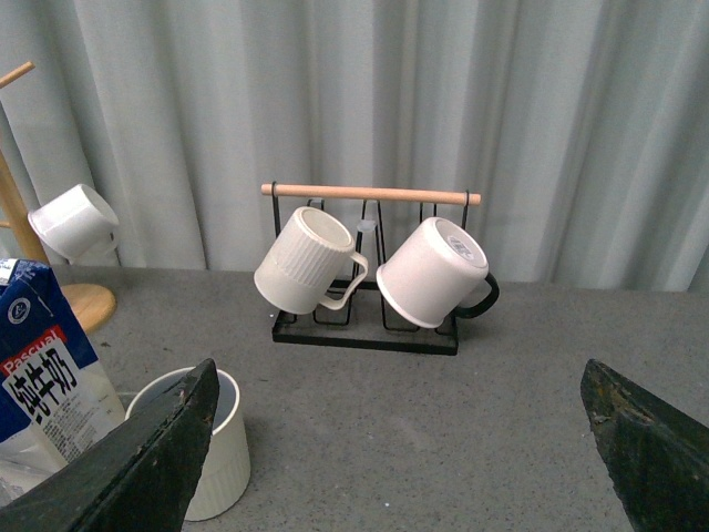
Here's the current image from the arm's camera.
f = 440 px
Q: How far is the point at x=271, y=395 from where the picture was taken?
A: 469 mm
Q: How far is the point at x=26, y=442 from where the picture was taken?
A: 267 mm
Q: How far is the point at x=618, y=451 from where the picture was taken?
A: 86 mm
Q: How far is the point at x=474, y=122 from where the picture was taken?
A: 575 mm
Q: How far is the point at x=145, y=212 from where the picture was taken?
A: 644 mm
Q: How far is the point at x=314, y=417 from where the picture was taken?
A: 442 mm
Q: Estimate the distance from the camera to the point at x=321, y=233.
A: 465 mm
